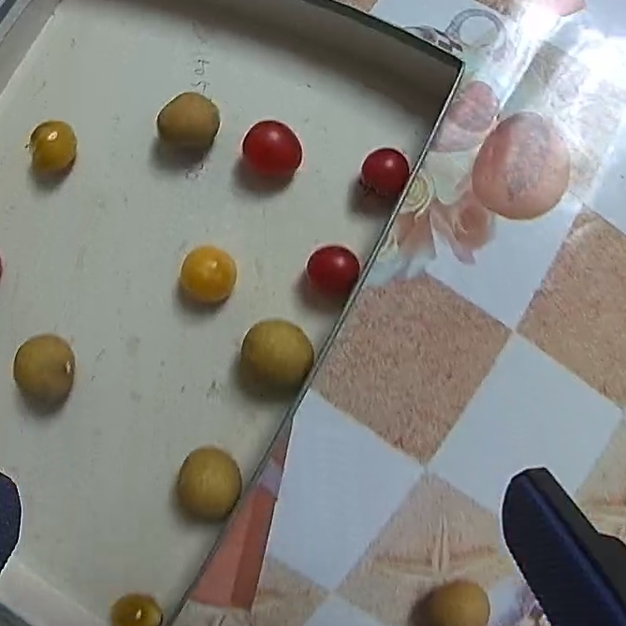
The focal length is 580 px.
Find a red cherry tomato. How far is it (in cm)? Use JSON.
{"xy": [270, 147], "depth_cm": 21.9}
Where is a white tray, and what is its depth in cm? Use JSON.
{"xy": [109, 29], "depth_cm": 25.4}
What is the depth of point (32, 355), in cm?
22.1
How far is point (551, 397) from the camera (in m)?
0.21
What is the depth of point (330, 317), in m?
0.23
